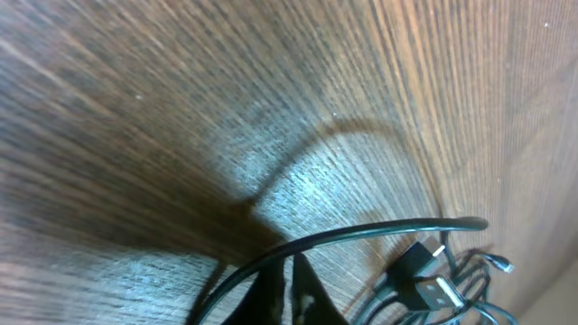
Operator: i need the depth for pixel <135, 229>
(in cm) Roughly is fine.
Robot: 6
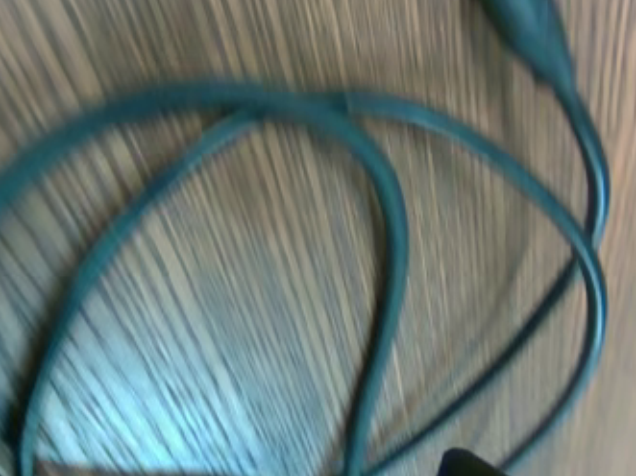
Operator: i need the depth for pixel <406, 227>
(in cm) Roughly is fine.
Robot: 12
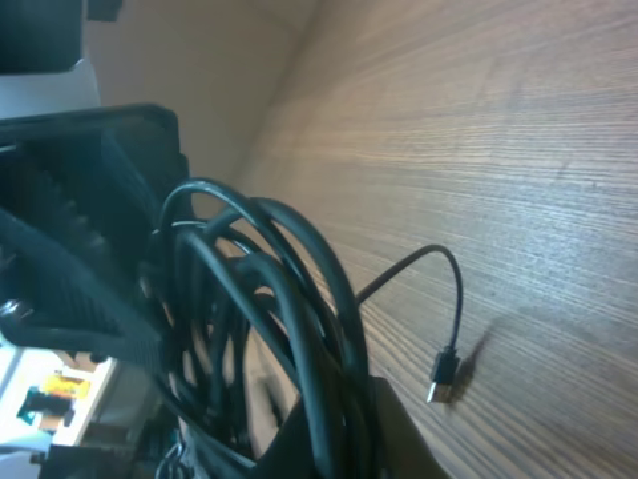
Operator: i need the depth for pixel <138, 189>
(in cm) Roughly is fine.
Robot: 14
